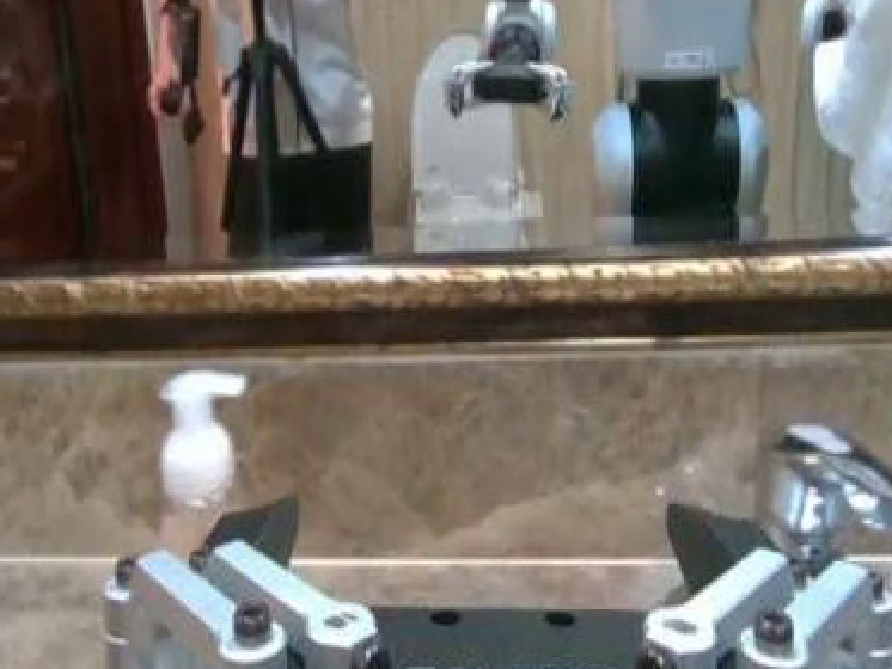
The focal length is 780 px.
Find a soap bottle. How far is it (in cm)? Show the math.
Position in the image: (199, 447)
Endpoints: (162, 460), (233, 469)
Apparent size = √((233 − 162)² + (469 − 460)²) = 72 px
Actual size ≈ 4.2 cm
Distance = focal length × actual size / apparent size = 780 × 4.2 / 72 = 45.5 cm
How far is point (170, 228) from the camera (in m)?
2.045
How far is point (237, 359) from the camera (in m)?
0.567
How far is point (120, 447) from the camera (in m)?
0.587
